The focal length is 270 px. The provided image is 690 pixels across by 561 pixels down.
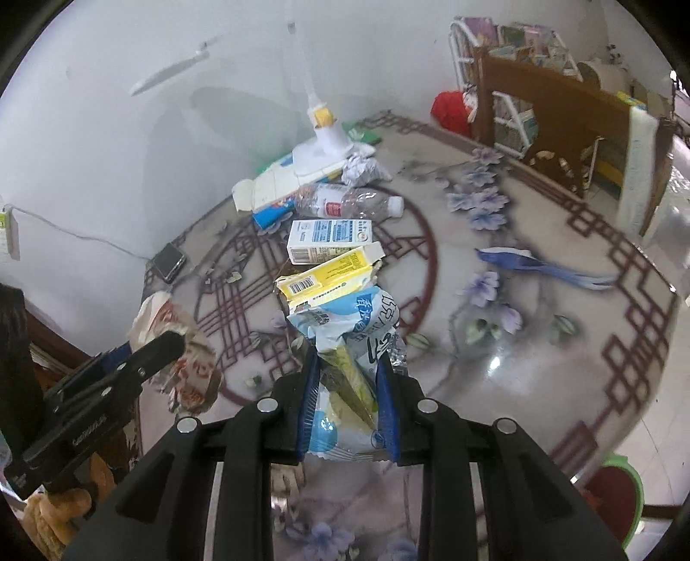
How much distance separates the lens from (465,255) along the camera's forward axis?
0.316 m

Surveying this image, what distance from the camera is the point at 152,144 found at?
477mm

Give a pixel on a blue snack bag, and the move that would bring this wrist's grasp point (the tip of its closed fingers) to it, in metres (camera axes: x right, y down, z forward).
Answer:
[349,341], offset (0.001, -0.015, -0.017)

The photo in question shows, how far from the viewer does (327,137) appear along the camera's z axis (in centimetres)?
48.1

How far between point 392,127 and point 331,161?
24.2 centimetres

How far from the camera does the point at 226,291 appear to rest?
440 millimetres

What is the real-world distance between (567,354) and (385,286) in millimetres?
238

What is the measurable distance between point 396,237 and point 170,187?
2.100 ft

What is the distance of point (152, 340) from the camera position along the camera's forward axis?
132mm

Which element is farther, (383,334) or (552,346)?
(552,346)

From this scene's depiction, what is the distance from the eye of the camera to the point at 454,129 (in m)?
0.784

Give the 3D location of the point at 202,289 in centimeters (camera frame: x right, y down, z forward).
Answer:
(-28.2, -0.4, 47.2)

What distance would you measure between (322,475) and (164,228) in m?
0.772

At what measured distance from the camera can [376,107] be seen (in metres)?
0.692

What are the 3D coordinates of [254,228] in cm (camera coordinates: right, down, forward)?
(-19.0, -13.2, 52.3)

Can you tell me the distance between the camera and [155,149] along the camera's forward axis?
492mm

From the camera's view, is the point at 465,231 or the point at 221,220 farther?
the point at 221,220

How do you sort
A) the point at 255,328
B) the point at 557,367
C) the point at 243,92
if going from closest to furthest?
the point at 557,367, the point at 255,328, the point at 243,92
